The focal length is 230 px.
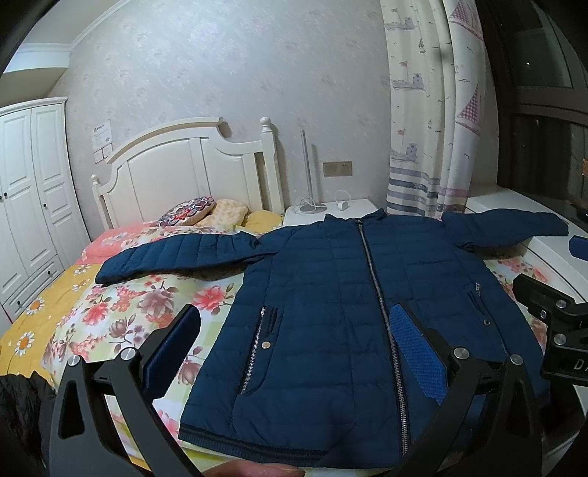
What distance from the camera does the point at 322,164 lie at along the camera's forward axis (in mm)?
1297

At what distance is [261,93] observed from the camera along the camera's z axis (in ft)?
3.635

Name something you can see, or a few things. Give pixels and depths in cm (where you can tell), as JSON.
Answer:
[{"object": "floral bedspread", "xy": [110, 312], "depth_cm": 33.2}, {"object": "nightstand", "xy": [300, 217], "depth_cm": 121.6}, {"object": "ribbed hem band", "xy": [256, 454]}, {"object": "jacket", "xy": [331, 315], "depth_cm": 33.1}, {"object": "pillows", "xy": [206, 212], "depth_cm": 113.6}]

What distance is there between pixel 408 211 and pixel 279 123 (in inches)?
34.22

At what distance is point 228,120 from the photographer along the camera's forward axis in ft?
3.890

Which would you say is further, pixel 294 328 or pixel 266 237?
pixel 266 237

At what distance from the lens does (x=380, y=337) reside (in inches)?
10.71

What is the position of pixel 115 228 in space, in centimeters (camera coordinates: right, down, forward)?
(-154.5, -12.2, 149.3)

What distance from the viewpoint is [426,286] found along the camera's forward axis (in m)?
0.344

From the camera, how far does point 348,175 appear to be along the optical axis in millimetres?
1318

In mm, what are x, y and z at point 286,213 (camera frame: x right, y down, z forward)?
(-50, -170, 1328)

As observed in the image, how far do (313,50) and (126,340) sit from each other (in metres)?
1.511

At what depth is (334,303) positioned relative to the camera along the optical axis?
1.163ft

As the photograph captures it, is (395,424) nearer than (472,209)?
Yes

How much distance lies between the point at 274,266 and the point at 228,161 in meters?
1.001

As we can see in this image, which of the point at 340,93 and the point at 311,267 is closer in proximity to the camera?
the point at 311,267

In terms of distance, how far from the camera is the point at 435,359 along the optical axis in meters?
0.062

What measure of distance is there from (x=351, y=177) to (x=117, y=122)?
5.830 ft
